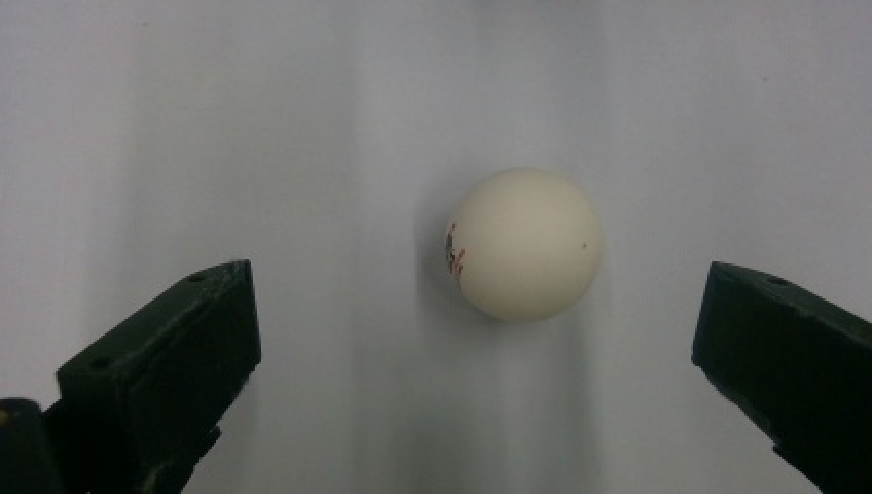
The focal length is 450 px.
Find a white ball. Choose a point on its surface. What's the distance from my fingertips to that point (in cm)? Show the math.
Where the fingertips would meet: pixel (474, 276), depth ≈ 11.4 cm
White ball: pixel (521, 237), depth ≈ 10.4 cm
Forward = object depth - fingertip depth = 10.4 - 11.4 = -1.0 cm
Right of the fingertips ≈ 1.0 cm
Down from the fingertips ≈ -1.0 cm
Distance = √(forward² + right² + down²) = √((-1.0)² + 1.0² + (-1.0)²) = 1.7 cm
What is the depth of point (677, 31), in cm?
14.8
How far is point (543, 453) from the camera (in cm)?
13.2
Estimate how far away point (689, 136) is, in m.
0.143
